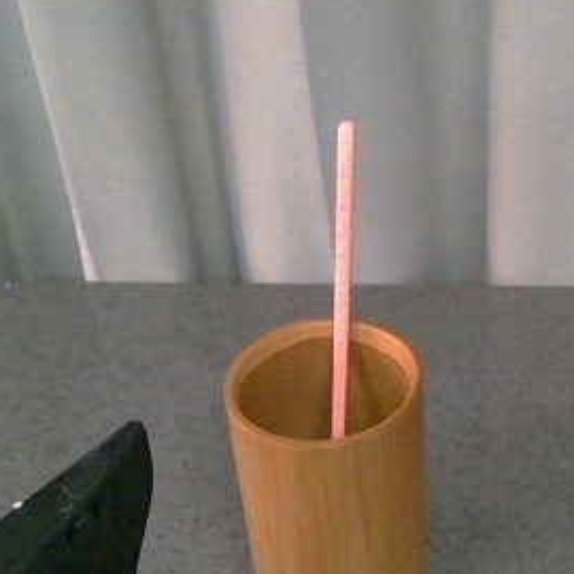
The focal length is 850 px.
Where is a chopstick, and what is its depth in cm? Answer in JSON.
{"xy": [345, 271], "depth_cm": 37.0}
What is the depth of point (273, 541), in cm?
34.9
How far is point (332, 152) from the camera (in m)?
0.597
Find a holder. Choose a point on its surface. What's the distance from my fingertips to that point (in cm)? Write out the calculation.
Where the fingertips would meet: pixel (480, 447), depth ≈ 10.0 cm
Holder: pixel (330, 545), depth ≈ 34.0 cm
Forward = object depth − fingertip depth = 34.0 − 10.0 = 24.0 cm
Right of the fingertips ≈ -4.1 cm
Down from the fingertips ≈ 9.3 cm
Total distance = √(forward² + right² + down²) = √(24.0² + (-4.1)² + 9.3²) = 26.1 cm
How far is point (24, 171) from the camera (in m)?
0.681
